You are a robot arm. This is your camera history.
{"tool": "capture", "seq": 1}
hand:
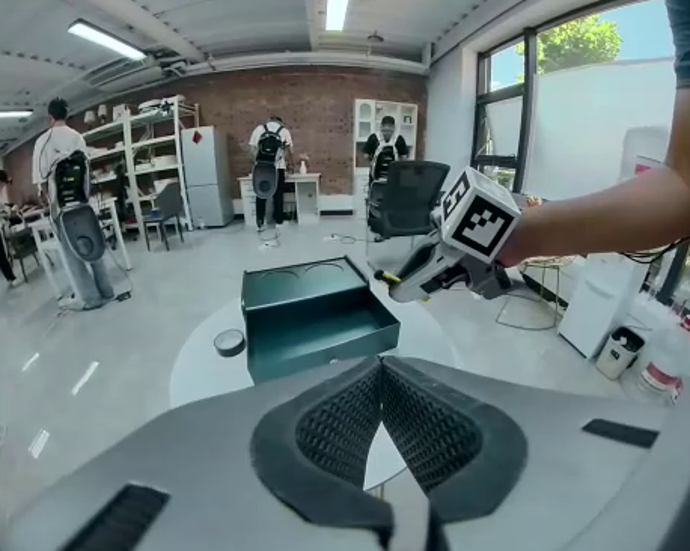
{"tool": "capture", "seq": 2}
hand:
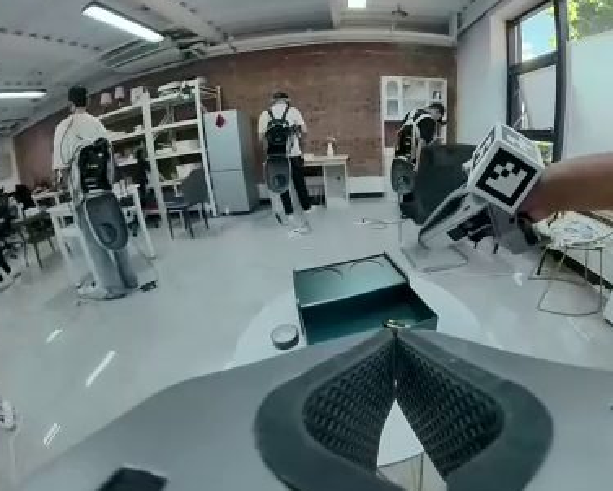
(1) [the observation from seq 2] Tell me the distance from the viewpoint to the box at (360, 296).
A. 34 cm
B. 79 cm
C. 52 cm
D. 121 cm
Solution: C
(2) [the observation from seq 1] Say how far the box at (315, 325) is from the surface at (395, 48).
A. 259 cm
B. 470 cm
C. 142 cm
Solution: B
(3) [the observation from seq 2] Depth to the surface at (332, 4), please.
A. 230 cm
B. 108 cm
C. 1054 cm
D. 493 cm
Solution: A
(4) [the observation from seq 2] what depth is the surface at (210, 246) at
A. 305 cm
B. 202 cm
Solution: A
